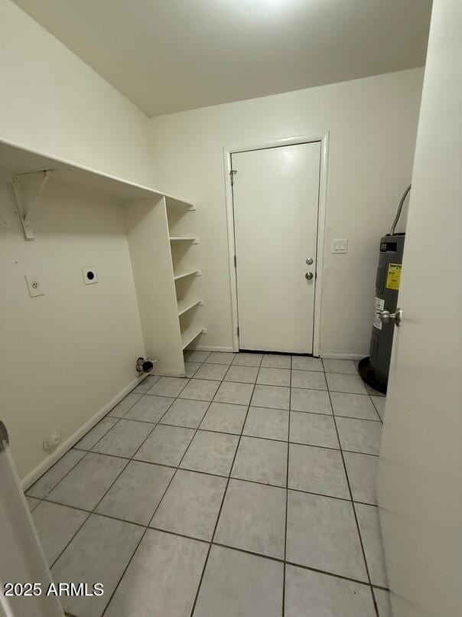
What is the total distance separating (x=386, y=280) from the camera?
1.83m

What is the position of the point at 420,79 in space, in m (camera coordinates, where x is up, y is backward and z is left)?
(1.74, -1.82, -1.43)

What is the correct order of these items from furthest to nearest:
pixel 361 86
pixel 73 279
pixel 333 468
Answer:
1. pixel 361 86
2. pixel 73 279
3. pixel 333 468

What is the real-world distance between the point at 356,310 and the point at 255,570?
2061mm

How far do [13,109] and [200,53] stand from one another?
1192mm

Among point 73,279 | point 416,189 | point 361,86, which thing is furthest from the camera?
point 361,86

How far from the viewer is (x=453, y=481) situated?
0.46m

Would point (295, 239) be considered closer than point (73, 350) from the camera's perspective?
No

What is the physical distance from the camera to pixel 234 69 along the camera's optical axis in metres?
1.75

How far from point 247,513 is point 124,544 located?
55 cm

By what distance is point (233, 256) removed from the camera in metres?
2.46

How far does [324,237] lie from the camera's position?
2.22m

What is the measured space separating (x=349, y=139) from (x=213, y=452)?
8.49 feet

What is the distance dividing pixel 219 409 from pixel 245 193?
1.94 meters

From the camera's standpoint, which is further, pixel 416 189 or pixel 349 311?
pixel 349 311

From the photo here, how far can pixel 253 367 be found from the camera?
2.44 metres

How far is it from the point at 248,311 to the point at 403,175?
5.88 ft

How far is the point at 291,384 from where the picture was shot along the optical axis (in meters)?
2.10

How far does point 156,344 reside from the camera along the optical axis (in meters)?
2.31

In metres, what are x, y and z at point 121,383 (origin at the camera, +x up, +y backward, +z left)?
(-0.64, -2.03, 0.93)

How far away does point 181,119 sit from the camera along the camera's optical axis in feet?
7.45

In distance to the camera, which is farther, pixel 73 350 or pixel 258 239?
pixel 258 239

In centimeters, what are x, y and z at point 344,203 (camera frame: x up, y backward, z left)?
(93, -213, -101)
